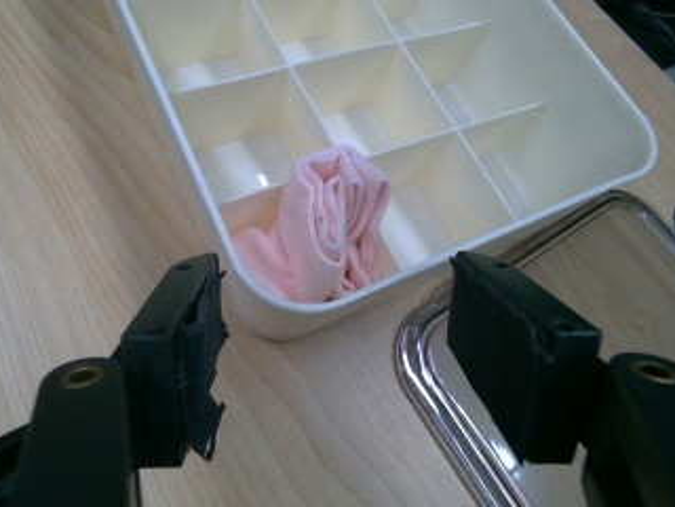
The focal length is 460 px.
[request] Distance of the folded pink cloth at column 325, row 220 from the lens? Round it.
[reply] 0.18 metres
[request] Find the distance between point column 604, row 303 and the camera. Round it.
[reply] 0.27 metres
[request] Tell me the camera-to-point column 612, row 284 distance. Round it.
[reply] 0.28 metres
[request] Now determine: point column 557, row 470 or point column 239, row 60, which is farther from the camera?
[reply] point column 239, row 60
